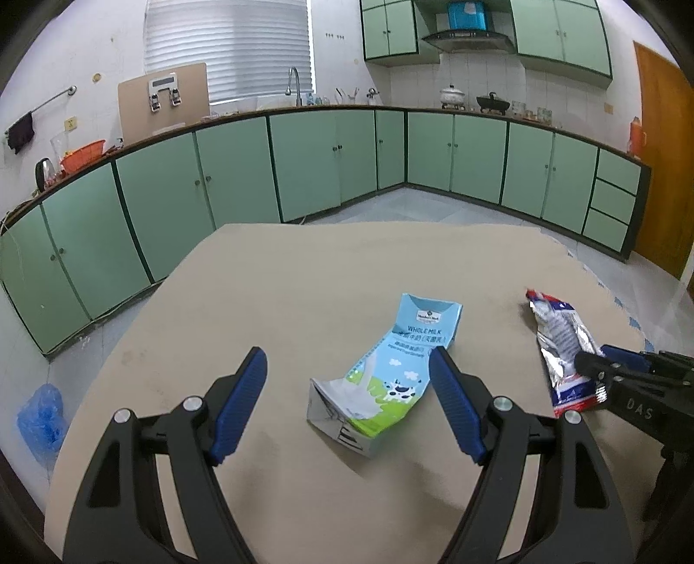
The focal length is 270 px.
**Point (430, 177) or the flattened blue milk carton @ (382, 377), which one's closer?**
the flattened blue milk carton @ (382, 377)

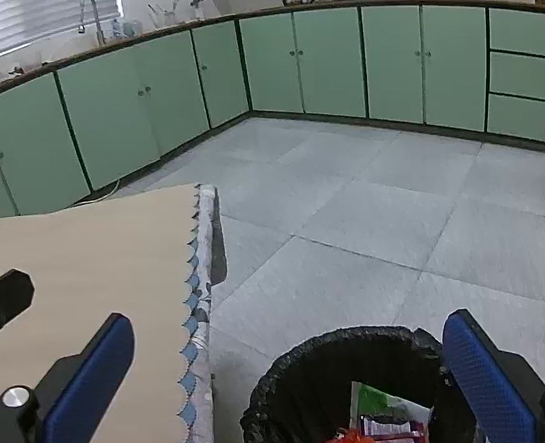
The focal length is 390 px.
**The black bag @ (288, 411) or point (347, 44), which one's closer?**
the black bag @ (288, 411)

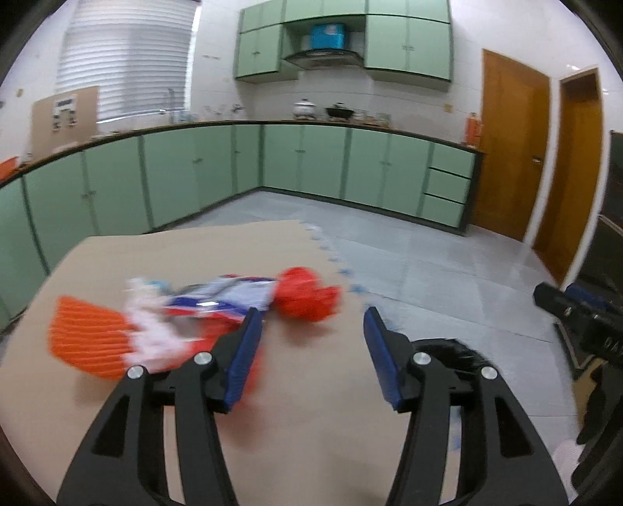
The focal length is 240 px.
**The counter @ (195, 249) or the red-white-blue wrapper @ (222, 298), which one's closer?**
the red-white-blue wrapper

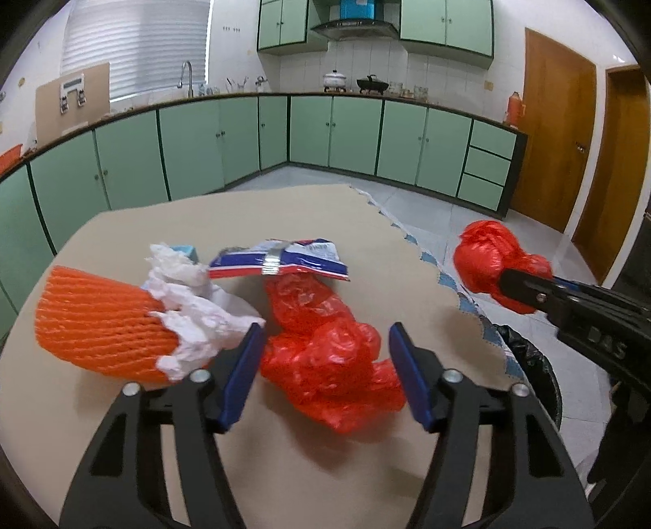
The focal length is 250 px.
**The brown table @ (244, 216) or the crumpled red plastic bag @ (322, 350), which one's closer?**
the crumpled red plastic bag

